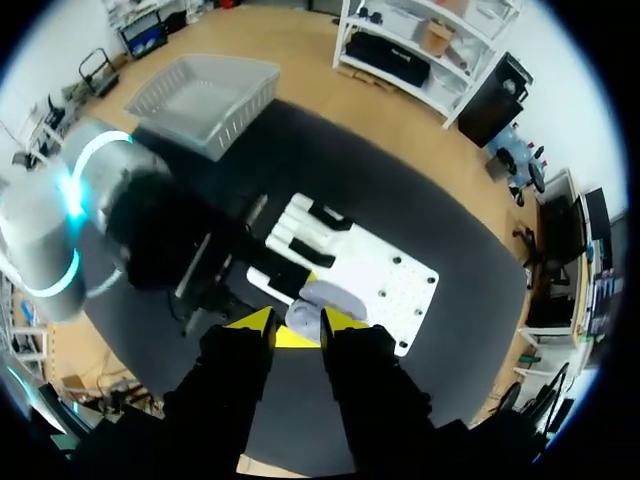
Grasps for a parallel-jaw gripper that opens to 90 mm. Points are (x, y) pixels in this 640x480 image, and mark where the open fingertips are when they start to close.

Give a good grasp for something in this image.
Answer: [[303, 268], [316, 244]]

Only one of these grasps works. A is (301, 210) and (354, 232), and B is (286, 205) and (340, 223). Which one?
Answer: A

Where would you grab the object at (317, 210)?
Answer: [[322, 232], [333, 211]]

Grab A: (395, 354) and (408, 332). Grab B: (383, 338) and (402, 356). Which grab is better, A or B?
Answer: A

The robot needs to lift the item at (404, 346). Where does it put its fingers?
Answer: [[399, 355], [406, 333]]

